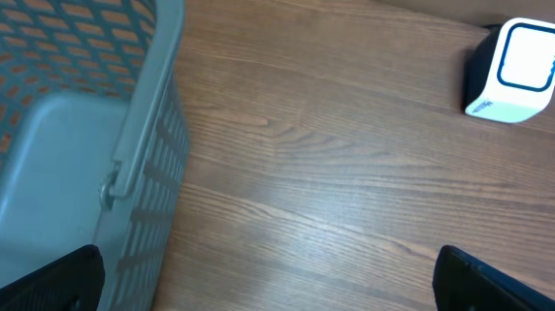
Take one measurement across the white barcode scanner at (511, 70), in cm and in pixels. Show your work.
True span ≈ 14.4 cm
Edge pixels: (499, 121), (525, 18)
Span in pixels = √((525 − 499)² + (121 − 18)²) = 106 px
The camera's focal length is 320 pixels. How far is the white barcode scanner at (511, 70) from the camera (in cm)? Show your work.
Depth = focal length × true span ÷ span in pixels = 320 × 14.4 ÷ 106 = 43.5 cm
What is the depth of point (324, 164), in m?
0.46
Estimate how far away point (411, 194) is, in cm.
45.3
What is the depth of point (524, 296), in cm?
6.2
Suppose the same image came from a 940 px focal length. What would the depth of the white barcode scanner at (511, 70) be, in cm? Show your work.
Depth = focal length × true span ÷ span in pixels = 940 × 14.4 ÷ 106 = 127.7 cm
